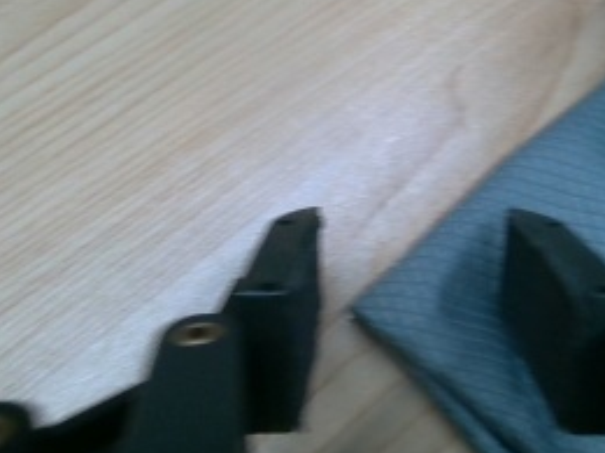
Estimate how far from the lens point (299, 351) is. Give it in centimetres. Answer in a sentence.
Relative to the camera, point (299, 351) sits at a depth of 7.7cm.
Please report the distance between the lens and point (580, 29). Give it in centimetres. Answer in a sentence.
From the lens, point (580, 29) is about 13.6cm away.
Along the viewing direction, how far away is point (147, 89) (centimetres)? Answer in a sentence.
The distance between the lens and point (147, 89) is 13.8cm.
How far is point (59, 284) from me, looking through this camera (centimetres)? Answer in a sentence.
The z-distance from the camera to point (59, 284) is 11.8cm.
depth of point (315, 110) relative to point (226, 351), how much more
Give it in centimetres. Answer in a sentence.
From the viewpoint, point (315, 110) is farther than point (226, 351) by approximately 6.5cm.
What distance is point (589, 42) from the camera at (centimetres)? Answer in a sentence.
The camera is separated from point (589, 42) by 13.3cm.
